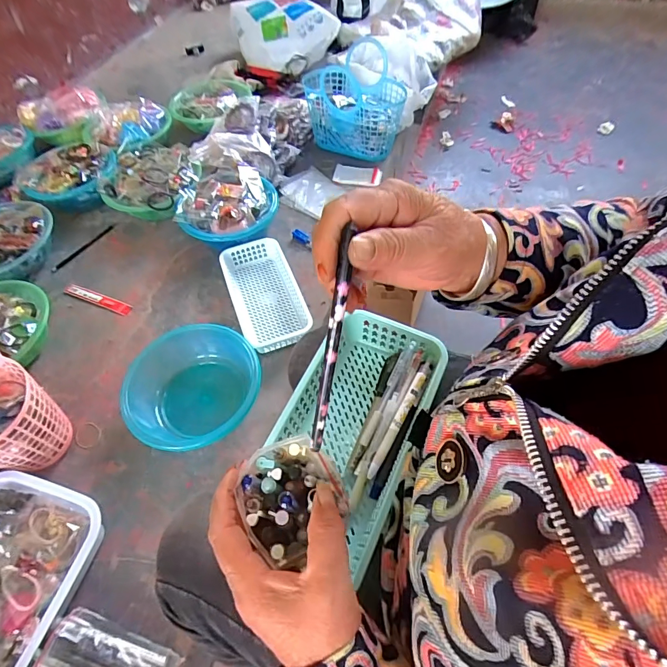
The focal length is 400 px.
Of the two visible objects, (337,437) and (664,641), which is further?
(337,437)

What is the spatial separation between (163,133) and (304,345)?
104.8cm

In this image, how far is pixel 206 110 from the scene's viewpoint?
120.5cm

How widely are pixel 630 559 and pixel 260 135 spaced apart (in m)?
1.146

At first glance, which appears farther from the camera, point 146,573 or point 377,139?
point 377,139

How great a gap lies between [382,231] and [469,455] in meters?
0.132

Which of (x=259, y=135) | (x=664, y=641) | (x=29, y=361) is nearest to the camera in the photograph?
(x=664, y=641)

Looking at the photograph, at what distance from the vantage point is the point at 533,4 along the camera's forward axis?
6.361 ft

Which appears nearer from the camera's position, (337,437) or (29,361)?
(337,437)

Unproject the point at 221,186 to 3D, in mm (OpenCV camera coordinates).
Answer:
(-264, -347, 953)

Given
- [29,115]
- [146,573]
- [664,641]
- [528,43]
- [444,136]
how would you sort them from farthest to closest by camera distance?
[528,43]
[444,136]
[29,115]
[146,573]
[664,641]

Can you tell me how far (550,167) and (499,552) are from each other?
1.535 meters

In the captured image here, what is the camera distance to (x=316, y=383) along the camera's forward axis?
1.425 ft

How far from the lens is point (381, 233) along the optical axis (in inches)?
8.81

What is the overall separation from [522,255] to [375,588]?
11.92 inches

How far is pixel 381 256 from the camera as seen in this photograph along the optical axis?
22.1cm

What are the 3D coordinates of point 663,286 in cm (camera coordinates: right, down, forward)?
(11.9, -1.7, 14.6)

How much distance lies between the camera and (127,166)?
1.008m

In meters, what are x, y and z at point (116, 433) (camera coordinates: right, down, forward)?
(-0.379, 0.174, 0.706)

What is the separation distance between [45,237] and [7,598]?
0.744 m

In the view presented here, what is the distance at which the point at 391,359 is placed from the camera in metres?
0.469

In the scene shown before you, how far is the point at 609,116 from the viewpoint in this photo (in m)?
1.564

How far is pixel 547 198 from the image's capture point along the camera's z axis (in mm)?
1319
